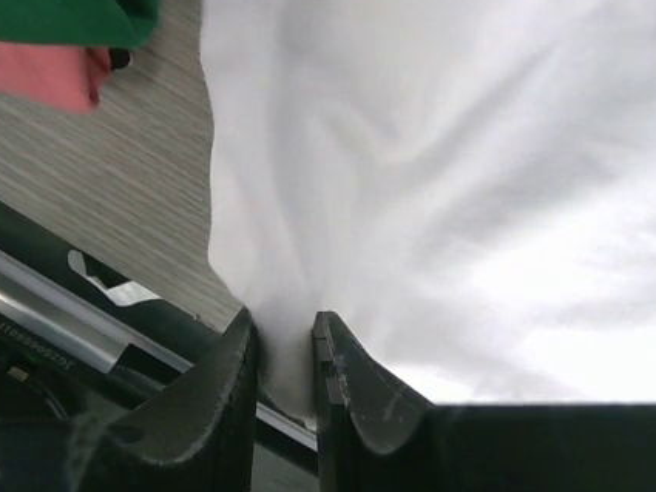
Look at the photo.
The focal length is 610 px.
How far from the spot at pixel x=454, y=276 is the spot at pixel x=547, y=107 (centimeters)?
6 cm
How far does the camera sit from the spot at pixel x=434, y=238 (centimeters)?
20 cm
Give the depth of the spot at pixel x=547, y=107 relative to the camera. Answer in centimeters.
18 cm
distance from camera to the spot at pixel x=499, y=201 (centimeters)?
19 cm
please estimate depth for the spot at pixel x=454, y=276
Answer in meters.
0.20 m
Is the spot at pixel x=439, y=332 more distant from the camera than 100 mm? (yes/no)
Yes
